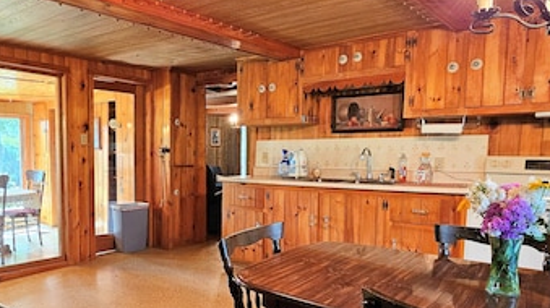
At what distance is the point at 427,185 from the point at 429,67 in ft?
3.30

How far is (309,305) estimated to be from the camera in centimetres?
145

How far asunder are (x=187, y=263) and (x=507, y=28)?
11.6ft

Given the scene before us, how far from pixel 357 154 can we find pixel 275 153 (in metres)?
0.96

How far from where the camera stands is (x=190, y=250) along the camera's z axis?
5159 millimetres

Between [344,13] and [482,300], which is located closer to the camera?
[482,300]

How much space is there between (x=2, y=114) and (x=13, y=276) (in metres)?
3.67

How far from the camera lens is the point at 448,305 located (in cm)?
146

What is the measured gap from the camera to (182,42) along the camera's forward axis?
4.01m

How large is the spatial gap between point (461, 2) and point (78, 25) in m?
2.76

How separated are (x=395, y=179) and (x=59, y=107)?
345 cm

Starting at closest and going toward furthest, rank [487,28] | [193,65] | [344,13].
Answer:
[487,28]
[344,13]
[193,65]

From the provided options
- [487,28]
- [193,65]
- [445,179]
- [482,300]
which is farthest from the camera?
[193,65]

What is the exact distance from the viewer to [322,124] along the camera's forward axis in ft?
15.8

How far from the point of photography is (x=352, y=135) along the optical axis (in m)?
4.65

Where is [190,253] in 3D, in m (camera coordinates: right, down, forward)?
(-1.03, 1.20, 5.00)

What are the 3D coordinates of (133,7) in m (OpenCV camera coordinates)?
(-0.96, -0.97, 2.86)

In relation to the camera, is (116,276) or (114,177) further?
(114,177)

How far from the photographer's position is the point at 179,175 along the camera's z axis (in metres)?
5.38

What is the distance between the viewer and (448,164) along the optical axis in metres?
4.18

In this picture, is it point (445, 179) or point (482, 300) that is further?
point (445, 179)

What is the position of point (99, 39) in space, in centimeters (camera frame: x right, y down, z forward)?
(-159, -103, 379)

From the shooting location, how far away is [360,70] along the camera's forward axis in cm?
435
